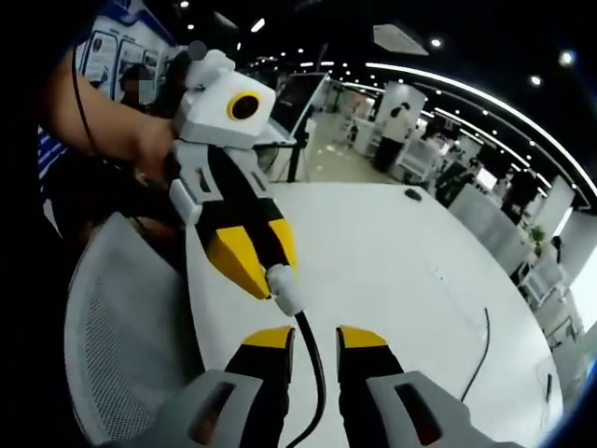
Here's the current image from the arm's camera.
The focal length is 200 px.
### Does the gland measure less than 3 cm from side to side?
Yes

